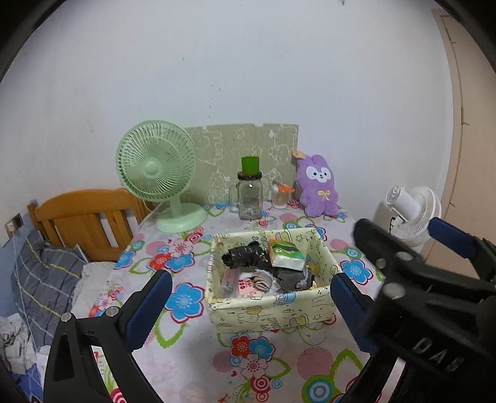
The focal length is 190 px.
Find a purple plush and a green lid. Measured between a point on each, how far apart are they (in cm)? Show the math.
Purple plush: pixel (314, 175), depth ≈ 58.4 cm
Green lid: pixel (248, 162), depth ≈ 51.6 cm
Difference across the image ≈ 21.2 cm
Depth difference = 58.4 − 51.6 = 6.8 cm
Distance = √(difference across the image² + depth difference²) = √(21.2² + 6.8²) = 22.3 cm
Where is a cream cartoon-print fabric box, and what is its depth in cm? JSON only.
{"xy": [267, 312], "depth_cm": 23.1}
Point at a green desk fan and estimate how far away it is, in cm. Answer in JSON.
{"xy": [155, 158], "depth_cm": 38.5}
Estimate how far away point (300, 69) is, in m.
0.49
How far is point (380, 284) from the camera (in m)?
0.32
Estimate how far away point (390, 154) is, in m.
0.66
